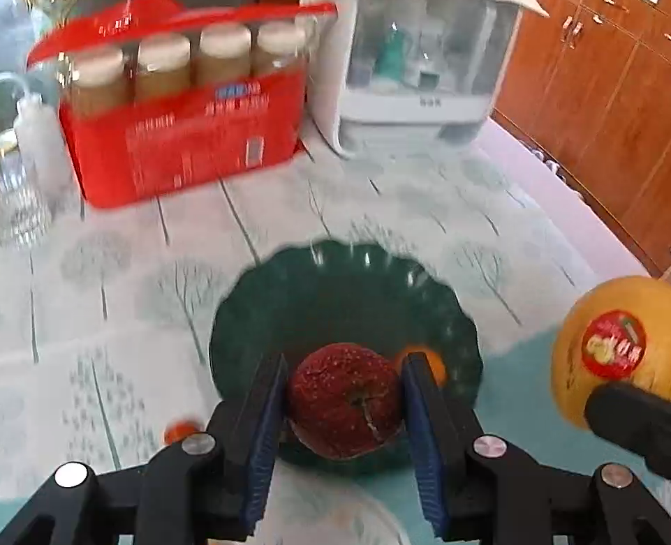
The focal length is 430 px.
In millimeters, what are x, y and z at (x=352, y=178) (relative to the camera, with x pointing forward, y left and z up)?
(555, -23, 123)

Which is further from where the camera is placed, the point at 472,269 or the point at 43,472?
the point at 472,269

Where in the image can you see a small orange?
(438, 368)

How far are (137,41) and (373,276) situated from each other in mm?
337

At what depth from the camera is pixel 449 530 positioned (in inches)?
2.63

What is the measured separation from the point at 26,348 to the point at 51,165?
0.808 ft

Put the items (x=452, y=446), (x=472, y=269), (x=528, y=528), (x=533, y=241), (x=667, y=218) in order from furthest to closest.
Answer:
(x=667, y=218) → (x=533, y=241) → (x=472, y=269) → (x=452, y=446) → (x=528, y=528)

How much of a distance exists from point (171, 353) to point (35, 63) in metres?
0.305

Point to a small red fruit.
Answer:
(181,433)

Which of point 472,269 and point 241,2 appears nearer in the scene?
point 472,269

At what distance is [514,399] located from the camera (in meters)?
0.377

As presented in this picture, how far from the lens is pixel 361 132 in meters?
0.556

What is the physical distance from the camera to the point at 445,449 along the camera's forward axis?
0.079 m

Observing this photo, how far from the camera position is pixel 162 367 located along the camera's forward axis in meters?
0.353

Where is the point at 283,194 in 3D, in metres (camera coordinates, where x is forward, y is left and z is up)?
(0.517, 0.064, 0.095)

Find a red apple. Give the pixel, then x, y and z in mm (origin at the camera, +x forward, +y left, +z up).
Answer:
[345, 400], at (105, -2, -32)

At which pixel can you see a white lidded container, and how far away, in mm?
(410, 63), 494 mm

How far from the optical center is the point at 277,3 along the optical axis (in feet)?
1.785

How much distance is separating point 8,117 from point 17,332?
1.106 ft

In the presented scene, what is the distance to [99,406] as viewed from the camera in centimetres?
31.8

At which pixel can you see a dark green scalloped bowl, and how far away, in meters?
[270,315], 0.392 meters

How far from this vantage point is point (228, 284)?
42.1 centimetres
